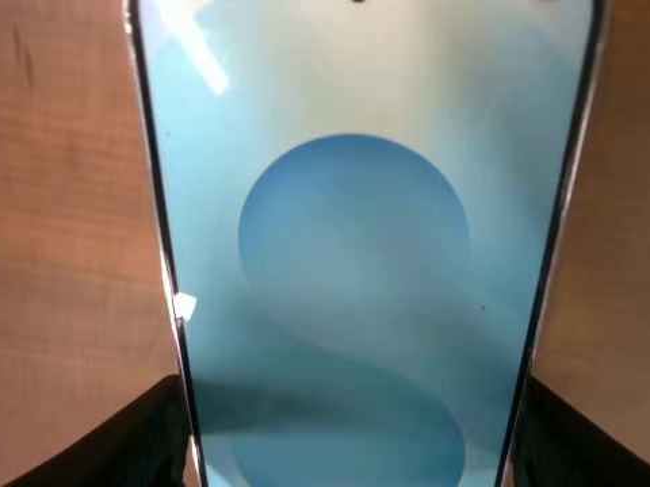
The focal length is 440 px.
Q: Is it more than 4 cm from the camera to the spot at pixel (314, 283)? (yes/no)
A: yes
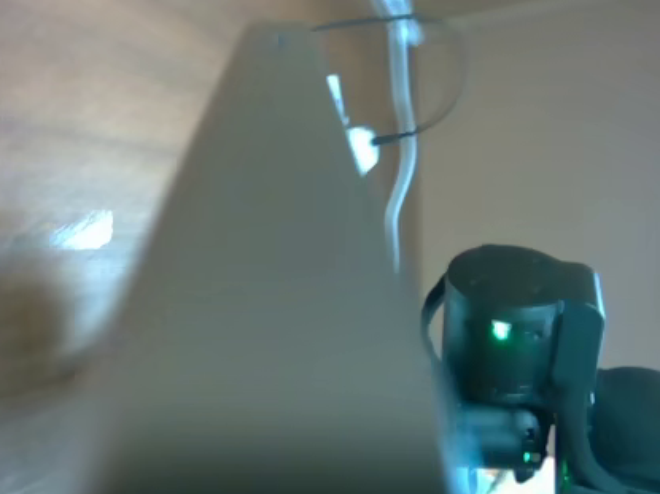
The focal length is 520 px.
Q: Is it more than 40 cm from the camera to the spot at pixel (646, 192)? (yes/no)
A: yes
